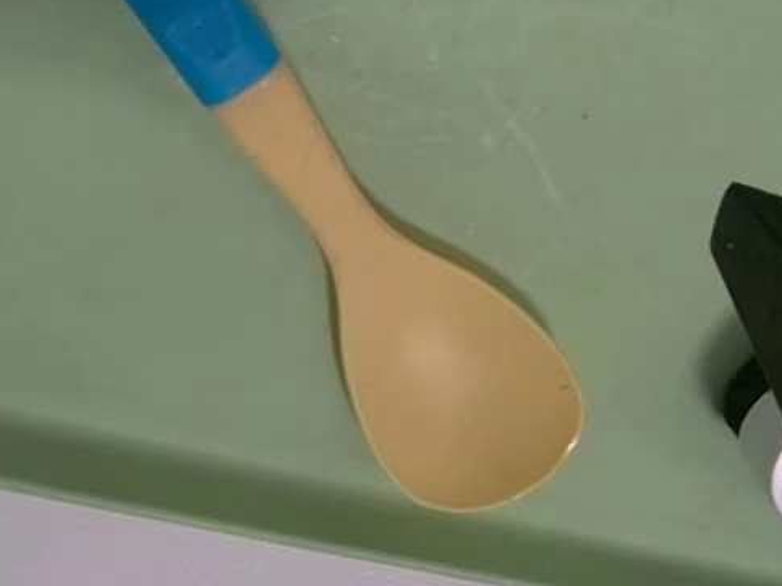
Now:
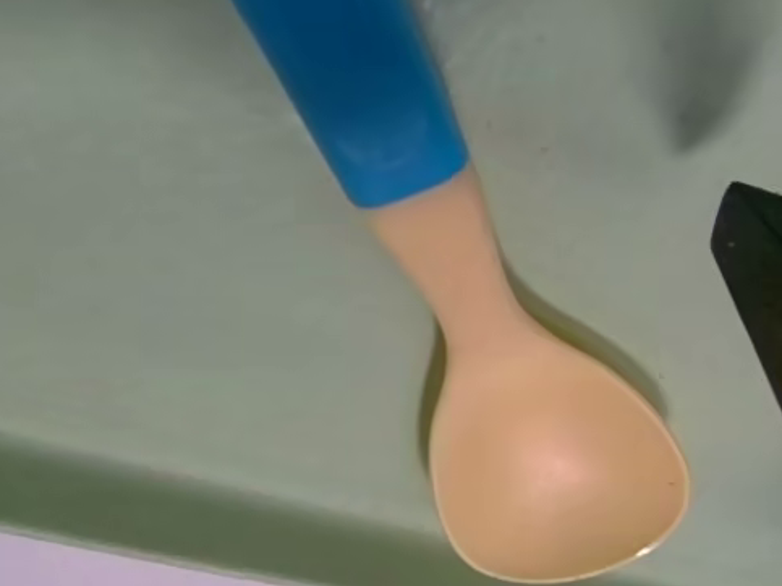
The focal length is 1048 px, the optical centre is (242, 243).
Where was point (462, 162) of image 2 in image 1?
[276, 55]
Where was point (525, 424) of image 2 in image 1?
[418, 337]
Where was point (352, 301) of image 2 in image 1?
[245, 232]
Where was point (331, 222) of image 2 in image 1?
[209, 156]
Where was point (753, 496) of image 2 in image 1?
[664, 418]
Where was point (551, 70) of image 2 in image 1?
[339, 3]
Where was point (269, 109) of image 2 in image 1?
[140, 59]
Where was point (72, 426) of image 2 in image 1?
[42, 387]
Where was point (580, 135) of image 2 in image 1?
[379, 56]
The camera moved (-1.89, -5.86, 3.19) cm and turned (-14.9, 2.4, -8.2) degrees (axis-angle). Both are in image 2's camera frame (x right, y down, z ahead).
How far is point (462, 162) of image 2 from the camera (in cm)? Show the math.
In image 1: (276, 55)
Lens distortion: small
With the camera's turn undone = (276, 55) rotated by (14.9, -2.4, 8.2) degrees = (282, -242)
Parallax in y = -242 - 162 = -404 px
Pixels from centre = -242 - 243 = -485 px
Depth = (focal length * move down - pixels from centre * move ahead) / parallax = (1048 * (-5.86) - (-485) * 3.19) / (-404) = (-6141.28 - (-1547.15)) / (-404) = -4594.13 / (-404) = 11.4 cm
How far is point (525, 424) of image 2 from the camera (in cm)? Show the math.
In image 1: (418, 337)
Lens distortion: small
With the camera's turn undone = (418, 337) rotated by (14.9, -2.4, 8.2) degrees = (379, 85)
Parallax in y = 85 - 424 = -339 px
Pixels from centre = 85 - 243 = -158 px
Depth = (focal length * move down - pixels from centre * move ahead) / parallax = (1048 * (-5.86) - (-158) * 3.19) / (-339) = (-6141.28 - (-504.02)) / (-339) = -5637.26 / (-339) = 16.6 cm
